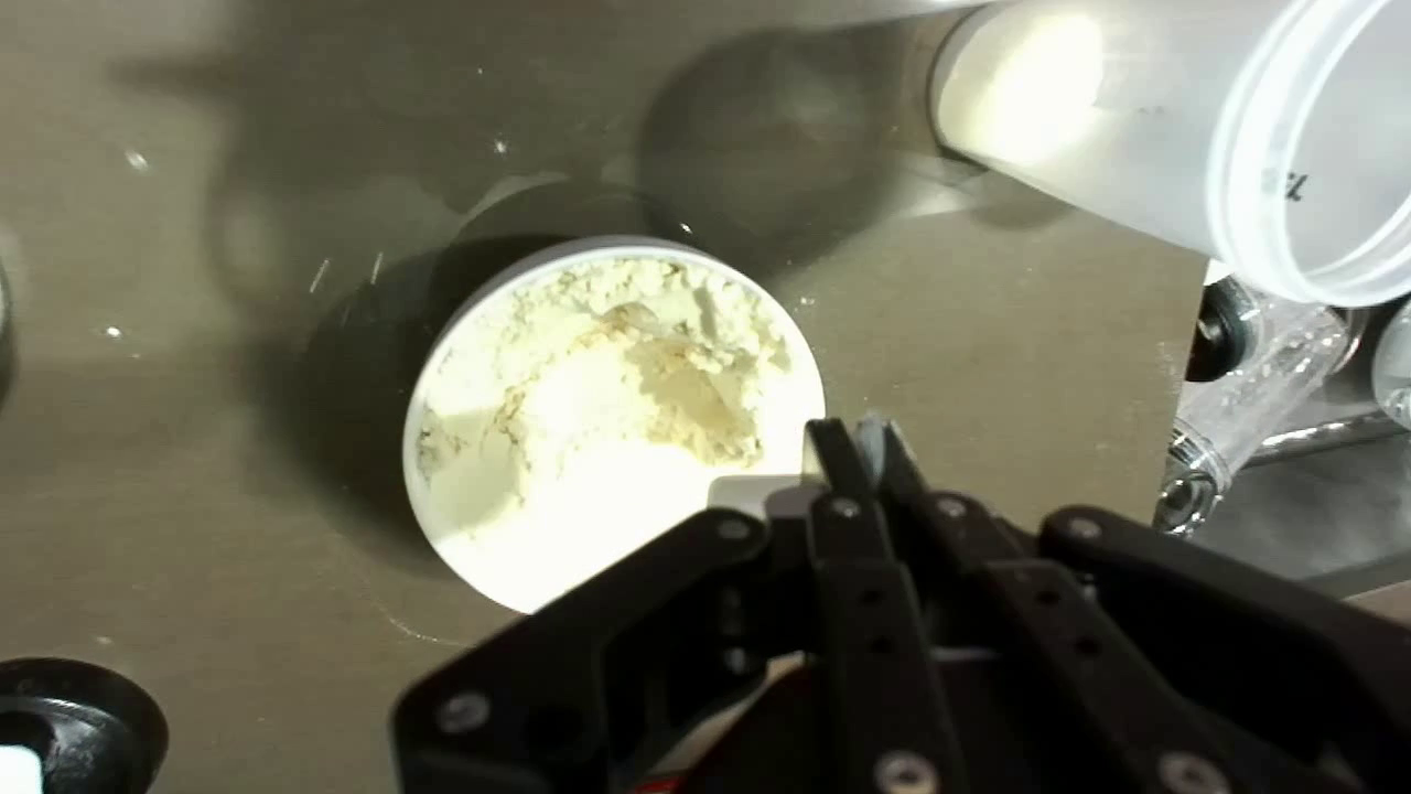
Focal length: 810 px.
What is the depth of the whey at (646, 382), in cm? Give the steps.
True span ≈ 14.4 cm
Edges: (431, 495), (777, 314)
Span in the image = √((777 - 431)² + (495 - 314)²) = 390 px
Depth = focal length · true span / span in the image = 810 · 14.4 / 390 = 29.9 cm
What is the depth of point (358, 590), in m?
0.384
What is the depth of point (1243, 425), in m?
0.639
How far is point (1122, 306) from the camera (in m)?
0.433
